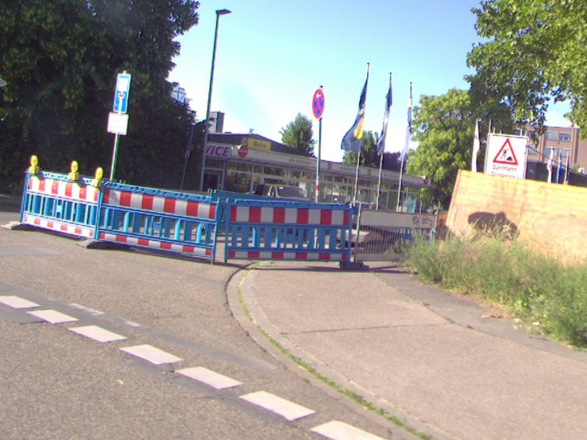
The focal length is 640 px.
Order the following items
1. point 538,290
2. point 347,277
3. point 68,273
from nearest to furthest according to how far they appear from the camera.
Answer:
point 538,290
point 68,273
point 347,277

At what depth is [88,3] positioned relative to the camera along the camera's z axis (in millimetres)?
23762

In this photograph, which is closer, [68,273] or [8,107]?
[68,273]

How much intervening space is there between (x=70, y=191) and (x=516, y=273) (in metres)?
7.94

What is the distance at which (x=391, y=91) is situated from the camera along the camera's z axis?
33072mm

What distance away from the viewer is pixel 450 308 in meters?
8.02

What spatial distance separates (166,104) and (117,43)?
287 cm

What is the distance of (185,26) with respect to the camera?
76.1ft

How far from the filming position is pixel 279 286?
30.1 feet

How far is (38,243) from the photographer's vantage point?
437 inches

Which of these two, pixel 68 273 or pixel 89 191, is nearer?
pixel 68 273

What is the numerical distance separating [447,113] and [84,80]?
52.8 metres

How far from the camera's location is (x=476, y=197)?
491 inches

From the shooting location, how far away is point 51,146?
20728 millimetres

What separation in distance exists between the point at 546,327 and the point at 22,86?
1855cm

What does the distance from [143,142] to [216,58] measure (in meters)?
4.13

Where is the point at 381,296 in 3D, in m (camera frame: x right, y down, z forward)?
(1.23, 1.01, 8.73)

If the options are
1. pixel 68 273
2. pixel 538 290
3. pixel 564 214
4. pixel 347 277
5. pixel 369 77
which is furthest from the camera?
pixel 369 77

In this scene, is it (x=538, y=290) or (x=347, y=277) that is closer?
(x=538, y=290)

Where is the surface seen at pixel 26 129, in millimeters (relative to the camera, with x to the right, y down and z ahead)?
(-7735, -2606, 20189)

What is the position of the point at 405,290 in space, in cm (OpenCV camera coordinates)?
(165, 99, 920)

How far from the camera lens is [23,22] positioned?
787 inches

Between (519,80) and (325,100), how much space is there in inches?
471
